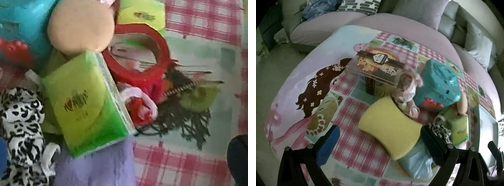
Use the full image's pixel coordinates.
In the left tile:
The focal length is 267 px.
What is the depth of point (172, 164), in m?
0.190
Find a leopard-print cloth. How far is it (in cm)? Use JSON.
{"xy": [17, 132], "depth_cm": 16.3}
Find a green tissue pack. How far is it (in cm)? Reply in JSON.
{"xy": [86, 102], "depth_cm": 17.3}
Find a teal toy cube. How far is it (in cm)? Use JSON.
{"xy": [24, 8], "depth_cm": 18.6}
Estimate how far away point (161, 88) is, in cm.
22.6
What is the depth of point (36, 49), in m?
0.217
